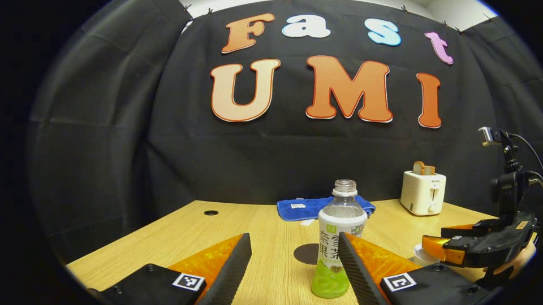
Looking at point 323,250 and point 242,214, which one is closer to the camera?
point 323,250

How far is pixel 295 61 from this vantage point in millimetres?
666

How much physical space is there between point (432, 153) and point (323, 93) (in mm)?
626

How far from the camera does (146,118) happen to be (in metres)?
0.728

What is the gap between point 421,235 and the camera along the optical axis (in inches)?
12.80

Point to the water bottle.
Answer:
(332,239)

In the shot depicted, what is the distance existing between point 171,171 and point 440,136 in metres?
1.343

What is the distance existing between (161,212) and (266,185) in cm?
63.6

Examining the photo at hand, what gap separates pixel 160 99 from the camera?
0.765 meters

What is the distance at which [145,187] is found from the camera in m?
0.735

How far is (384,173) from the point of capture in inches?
25.81

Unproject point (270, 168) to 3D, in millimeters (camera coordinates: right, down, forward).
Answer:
(-6, 71, 723)

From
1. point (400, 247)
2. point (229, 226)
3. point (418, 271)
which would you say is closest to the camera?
point (418, 271)

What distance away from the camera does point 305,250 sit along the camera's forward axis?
0.362 m

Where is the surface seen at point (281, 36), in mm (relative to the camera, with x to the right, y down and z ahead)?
(26, -602, 665)

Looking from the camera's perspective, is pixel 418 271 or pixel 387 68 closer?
pixel 418 271

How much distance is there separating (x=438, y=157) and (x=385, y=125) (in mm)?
388

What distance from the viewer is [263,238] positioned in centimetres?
43.1
